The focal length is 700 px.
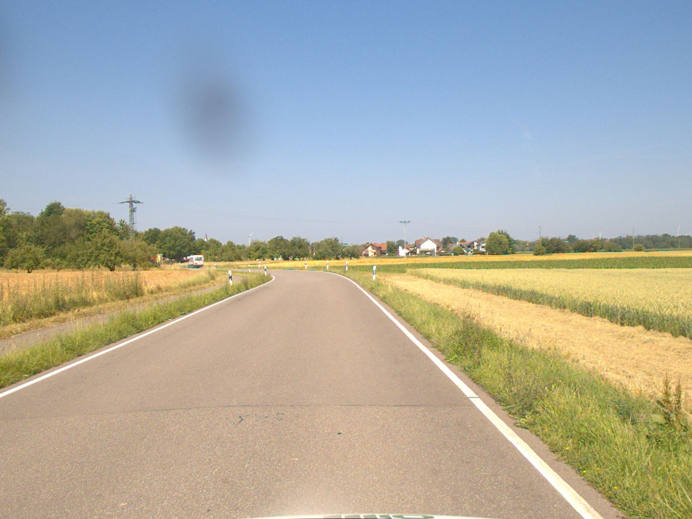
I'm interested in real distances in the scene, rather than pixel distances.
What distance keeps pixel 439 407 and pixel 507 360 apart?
6.97 feet

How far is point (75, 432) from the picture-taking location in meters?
6.33

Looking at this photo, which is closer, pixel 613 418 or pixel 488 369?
pixel 613 418

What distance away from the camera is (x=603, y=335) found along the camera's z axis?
17487 millimetres

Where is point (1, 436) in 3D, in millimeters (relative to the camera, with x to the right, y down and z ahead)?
(-3113, 1526, 6294)

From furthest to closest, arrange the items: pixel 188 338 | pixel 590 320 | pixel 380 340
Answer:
1. pixel 590 320
2. pixel 188 338
3. pixel 380 340

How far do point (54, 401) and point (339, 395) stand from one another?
3.21 meters

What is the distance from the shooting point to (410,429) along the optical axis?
6.21 m

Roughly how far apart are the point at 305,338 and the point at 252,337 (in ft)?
3.50

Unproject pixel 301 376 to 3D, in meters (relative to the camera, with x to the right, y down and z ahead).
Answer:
(-0.56, 1.42, 8.88)

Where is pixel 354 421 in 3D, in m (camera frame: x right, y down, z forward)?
(0.08, 1.47, 6.68)

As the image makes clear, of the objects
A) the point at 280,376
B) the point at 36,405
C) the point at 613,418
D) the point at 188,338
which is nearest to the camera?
the point at 613,418

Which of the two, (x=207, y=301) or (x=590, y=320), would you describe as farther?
(x=207, y=301)

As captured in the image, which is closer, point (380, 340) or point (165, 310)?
point (380, 340)

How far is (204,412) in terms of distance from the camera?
270 inches

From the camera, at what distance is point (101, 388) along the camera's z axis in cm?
869

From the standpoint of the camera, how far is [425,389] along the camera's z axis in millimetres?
8076

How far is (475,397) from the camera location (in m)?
7.72

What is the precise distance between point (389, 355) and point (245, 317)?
319 inches

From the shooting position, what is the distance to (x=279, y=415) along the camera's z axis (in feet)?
22.2

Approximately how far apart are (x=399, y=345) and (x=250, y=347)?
2.55 m

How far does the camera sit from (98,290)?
2847 centimetres

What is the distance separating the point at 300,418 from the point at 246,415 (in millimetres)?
554
